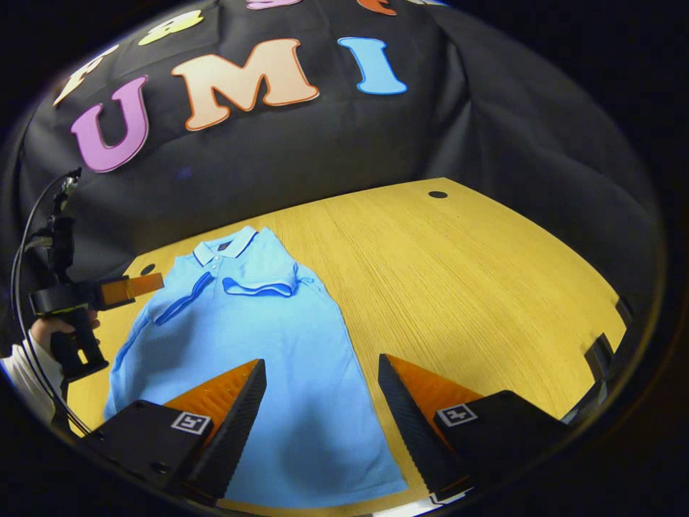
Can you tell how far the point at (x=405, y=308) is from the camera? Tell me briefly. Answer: 28.4 cm or so.
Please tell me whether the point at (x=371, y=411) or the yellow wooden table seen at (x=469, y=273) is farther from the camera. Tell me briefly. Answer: That would be the yellow wooden table seen at (x=469, y=273).
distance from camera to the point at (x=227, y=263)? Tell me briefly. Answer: Maybe 42.2 cm.
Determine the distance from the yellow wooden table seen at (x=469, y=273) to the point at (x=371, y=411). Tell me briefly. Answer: Looks like 26.0 cm.
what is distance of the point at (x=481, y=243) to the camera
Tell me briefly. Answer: Somewhere near 37.9 cm.
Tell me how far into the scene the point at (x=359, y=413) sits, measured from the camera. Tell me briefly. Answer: I'd say 17.5 cm.
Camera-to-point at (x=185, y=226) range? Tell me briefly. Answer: 54.5 cm from the camera.
